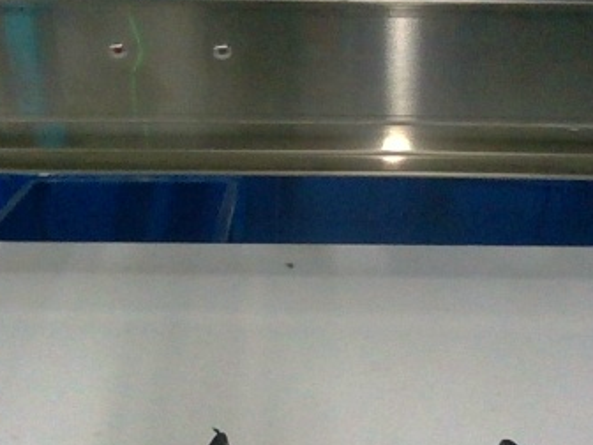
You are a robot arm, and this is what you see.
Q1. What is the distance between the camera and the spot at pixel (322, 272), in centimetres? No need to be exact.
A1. 49

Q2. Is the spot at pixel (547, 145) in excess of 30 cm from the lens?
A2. yes

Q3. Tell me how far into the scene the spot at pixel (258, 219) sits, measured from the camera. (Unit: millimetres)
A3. 811

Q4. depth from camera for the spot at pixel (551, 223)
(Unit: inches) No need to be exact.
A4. 31

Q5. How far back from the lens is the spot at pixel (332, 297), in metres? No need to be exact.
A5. 0.47

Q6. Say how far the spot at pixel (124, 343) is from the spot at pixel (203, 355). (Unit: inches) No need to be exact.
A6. 2

